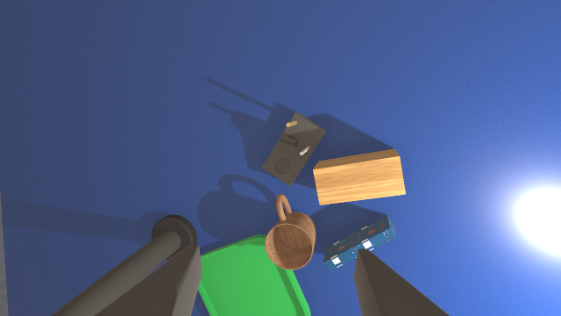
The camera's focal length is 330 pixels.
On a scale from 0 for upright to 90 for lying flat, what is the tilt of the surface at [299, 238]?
Roughly 90 deg.
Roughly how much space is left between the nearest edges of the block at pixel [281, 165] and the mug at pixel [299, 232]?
Roughly 18 millimeters.
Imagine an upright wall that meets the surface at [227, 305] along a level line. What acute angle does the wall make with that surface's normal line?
Roughly 0 deg.
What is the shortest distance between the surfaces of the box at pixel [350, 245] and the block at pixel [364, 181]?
Roughly 52 millimeters.
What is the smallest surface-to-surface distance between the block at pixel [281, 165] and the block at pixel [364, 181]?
Roughly 17 millimeters.
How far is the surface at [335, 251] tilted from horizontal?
Roughly 89 deg.
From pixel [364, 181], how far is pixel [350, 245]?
Roughly 117 millimeters.
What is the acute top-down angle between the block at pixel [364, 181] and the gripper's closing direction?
Roughly 13 deg.
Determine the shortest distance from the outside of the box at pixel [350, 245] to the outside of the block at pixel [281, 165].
Roughly 128 millimeters.
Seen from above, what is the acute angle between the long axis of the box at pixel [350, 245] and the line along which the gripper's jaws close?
Roughly 36 deg.
